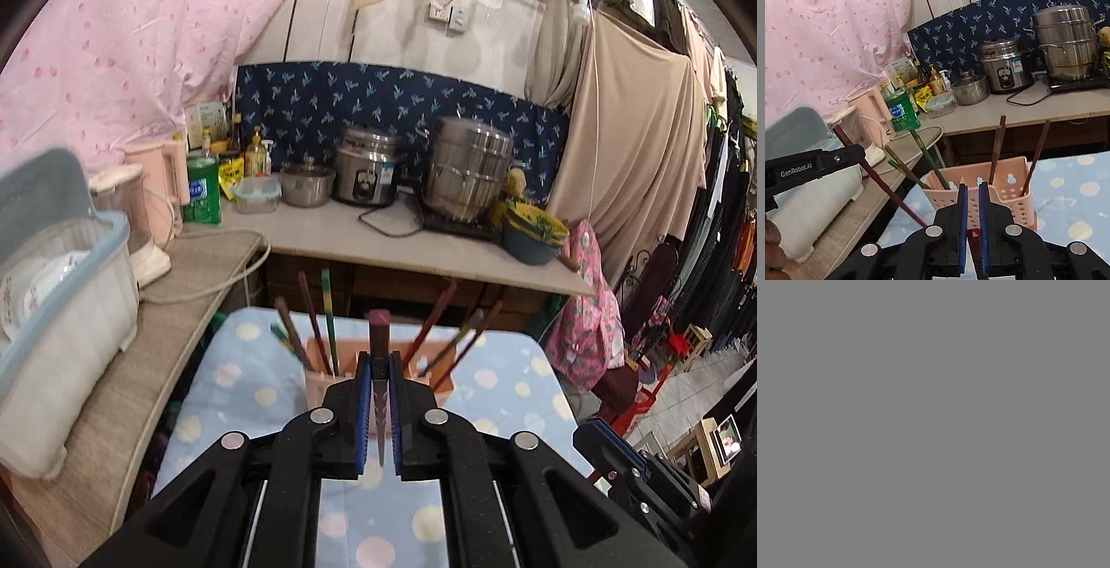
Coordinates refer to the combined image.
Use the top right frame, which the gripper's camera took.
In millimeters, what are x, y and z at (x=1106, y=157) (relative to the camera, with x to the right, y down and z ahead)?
(418, 48, 396)

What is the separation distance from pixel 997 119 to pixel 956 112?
0.277 metres

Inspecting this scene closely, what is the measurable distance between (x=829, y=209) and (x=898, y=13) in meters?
1.184

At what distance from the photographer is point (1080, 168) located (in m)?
0.418

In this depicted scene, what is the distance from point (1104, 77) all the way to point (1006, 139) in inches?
20.82

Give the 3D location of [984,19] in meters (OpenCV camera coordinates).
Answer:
(0.249, -0.703, 1.048)

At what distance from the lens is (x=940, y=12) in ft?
4.025

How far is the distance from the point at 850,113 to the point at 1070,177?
2.372 feet

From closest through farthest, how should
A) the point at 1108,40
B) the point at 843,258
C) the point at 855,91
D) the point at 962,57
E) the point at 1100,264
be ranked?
1. the point at 1100,264
2. the point at 843,258
3. the point at 1108,40
4. the point at 855,91
5. the point at 962,57

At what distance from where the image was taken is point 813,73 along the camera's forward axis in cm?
74.4

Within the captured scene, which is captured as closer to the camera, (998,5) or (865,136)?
(865,136)

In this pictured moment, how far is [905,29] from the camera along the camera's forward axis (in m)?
1.290

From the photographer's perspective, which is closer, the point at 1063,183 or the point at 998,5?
the point at 1063,183

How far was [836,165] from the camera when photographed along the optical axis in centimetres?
16.1

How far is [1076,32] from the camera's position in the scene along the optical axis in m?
0.600

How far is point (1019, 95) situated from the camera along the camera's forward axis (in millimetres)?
902

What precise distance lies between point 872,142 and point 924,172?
237mm

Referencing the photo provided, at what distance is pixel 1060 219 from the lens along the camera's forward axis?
332 mm

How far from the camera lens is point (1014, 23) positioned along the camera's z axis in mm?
989

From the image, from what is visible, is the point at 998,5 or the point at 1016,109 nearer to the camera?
the point at 1016,109

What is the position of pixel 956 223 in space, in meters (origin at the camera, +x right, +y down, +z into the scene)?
(0.007, 0.036, 0.086)

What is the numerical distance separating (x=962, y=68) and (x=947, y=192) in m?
1.140

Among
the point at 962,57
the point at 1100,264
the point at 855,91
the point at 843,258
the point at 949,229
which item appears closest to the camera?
the point at 1100,264
